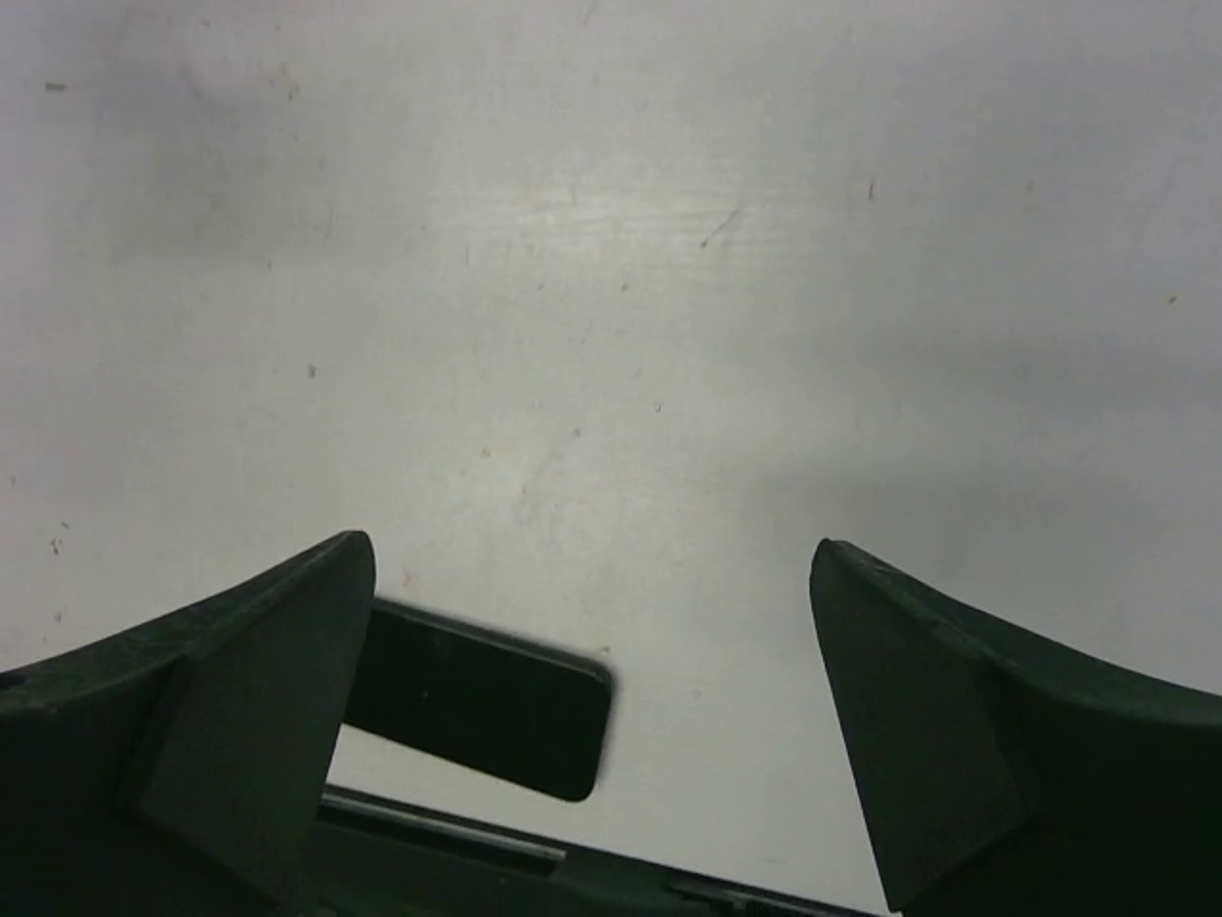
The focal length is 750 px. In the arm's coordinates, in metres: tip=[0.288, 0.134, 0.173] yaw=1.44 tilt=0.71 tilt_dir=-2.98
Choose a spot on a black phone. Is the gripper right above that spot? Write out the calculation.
Black phone: at (478, 698)
Going straight down, the gripper lands at: (696, 425)
Gap right in the image ≈ -0.098 m
Gap up in the image ≈ -0.135 m
Image right, in the arm's axes = (cos(yaw), sin(yaw)) = (cos(1.44), sin(1.44)) = (0.130, 0.991)
Image up, in the arm's axes = (-sin(yaw), cos(yaw)) = (-0.991, 0.130)
Move = gap right × image right + gap up × image up = -0.098 × (0.130, 0.991) + (-0.135) × (-0.991, 0.130) = (0.121, -0.115) m
Target = tip + move = (0.288, 0.134) + (0.121, -0.115) = (0.409, 0.019) m
Distance to move = √(0.121² + (-0.115)²) = 0.167 m
Lined up (within 0.02 m)? 0.167 ≥ 0.02, so no
